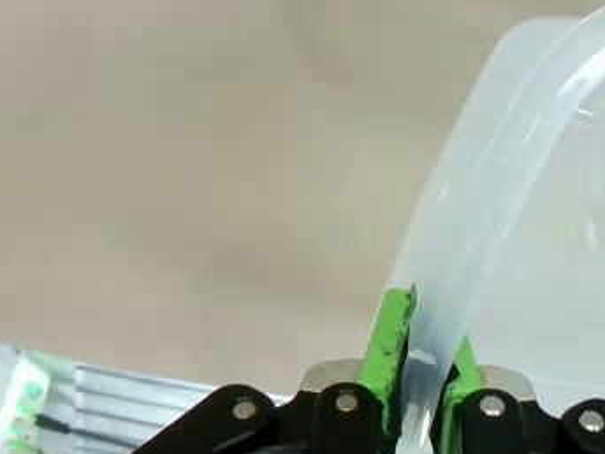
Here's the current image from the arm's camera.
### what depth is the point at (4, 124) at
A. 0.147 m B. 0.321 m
B

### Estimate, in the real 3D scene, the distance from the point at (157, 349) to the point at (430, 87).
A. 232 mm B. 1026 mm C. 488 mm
A

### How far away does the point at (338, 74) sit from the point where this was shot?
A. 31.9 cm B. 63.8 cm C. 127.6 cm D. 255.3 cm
A

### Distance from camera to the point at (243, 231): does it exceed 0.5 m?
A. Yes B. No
B

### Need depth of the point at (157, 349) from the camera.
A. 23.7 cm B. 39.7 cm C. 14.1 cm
B

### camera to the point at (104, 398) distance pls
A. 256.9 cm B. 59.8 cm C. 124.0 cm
B

